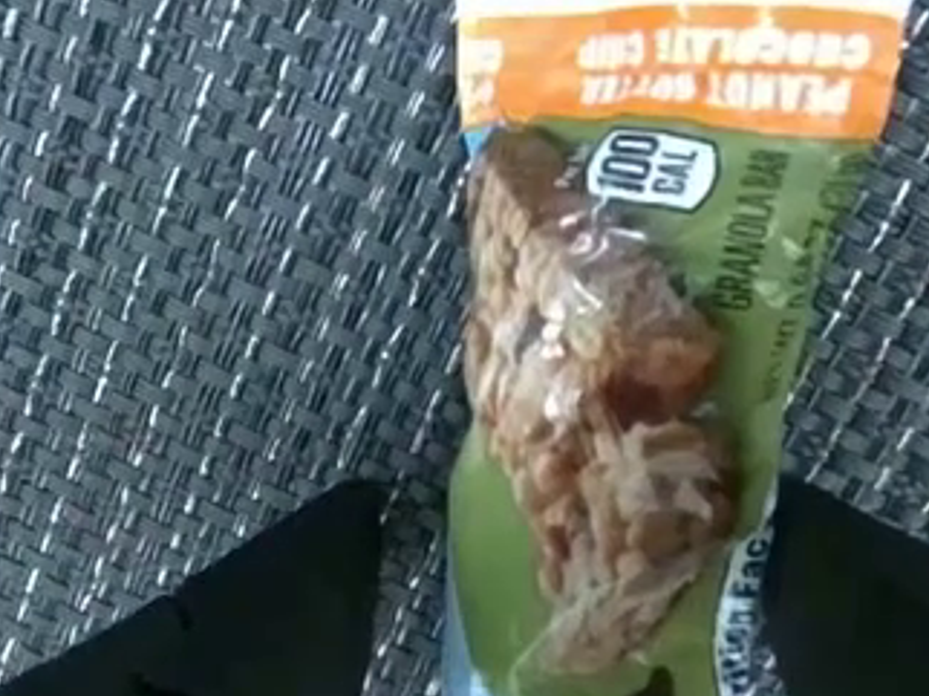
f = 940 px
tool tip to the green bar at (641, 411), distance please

Around 0.028 meters.

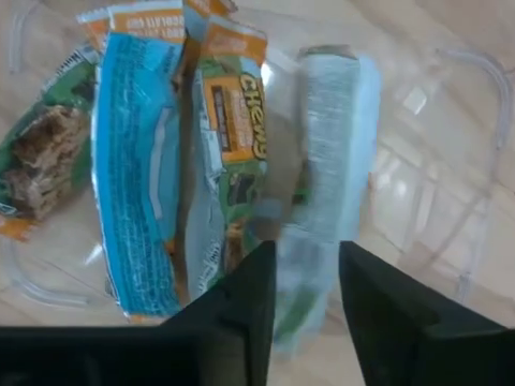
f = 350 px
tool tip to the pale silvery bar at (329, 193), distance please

Around 0.043 meters.

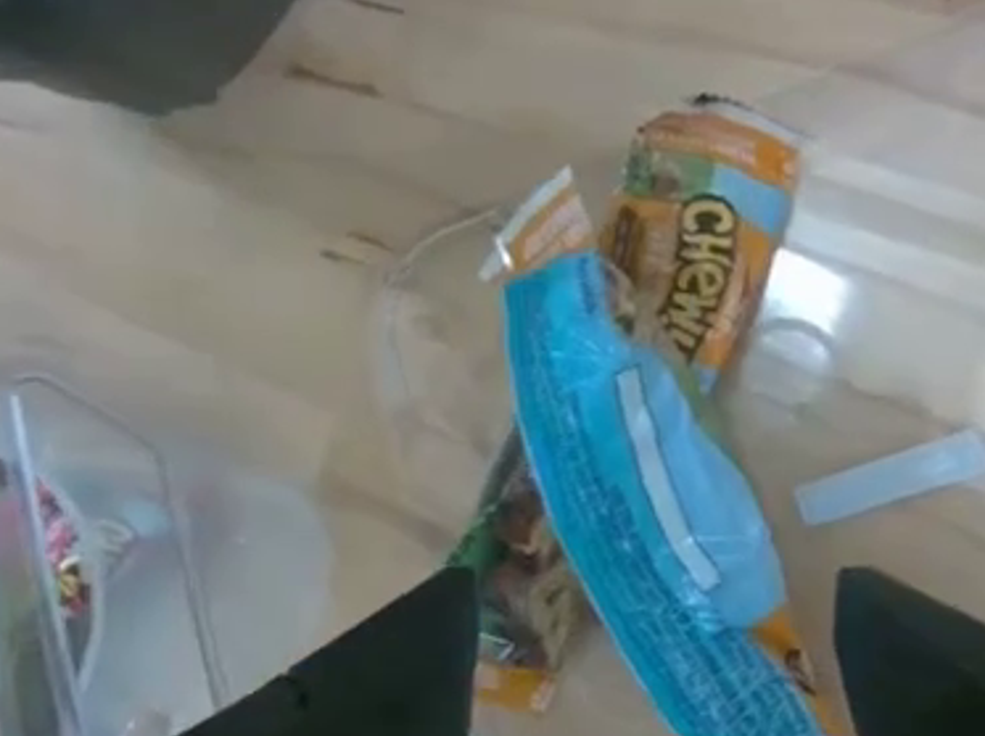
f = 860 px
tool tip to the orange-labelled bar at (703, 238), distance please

Around 0.089 meters.

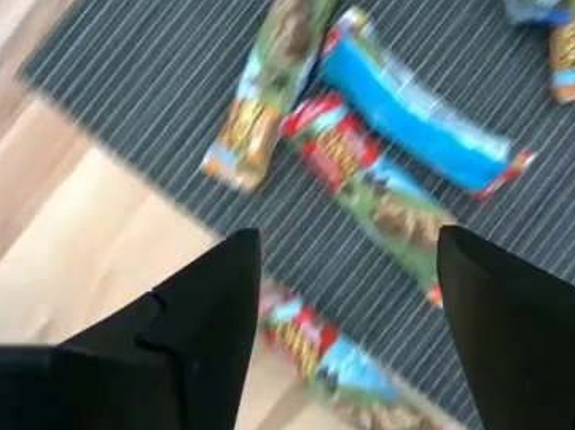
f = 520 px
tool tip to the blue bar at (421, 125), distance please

Around 0.186 meters.

